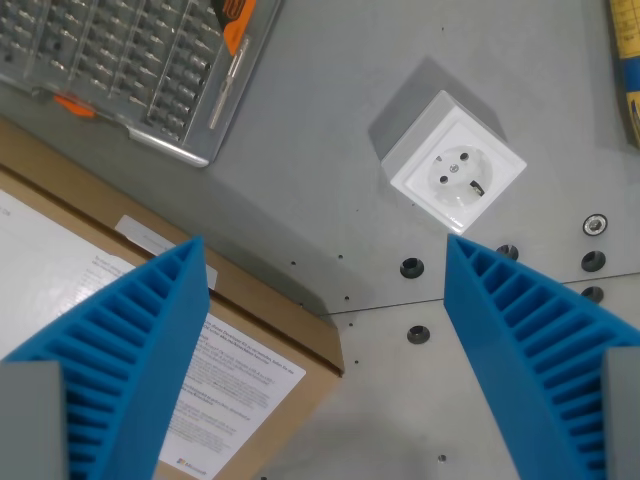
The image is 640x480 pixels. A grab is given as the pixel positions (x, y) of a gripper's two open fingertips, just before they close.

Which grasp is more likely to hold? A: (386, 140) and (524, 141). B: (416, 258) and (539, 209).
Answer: A

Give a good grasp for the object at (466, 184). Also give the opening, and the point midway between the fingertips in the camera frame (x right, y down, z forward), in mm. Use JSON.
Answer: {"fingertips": [[384, 186], [513, 131]], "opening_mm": 90, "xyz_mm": [82, -58, 401]}

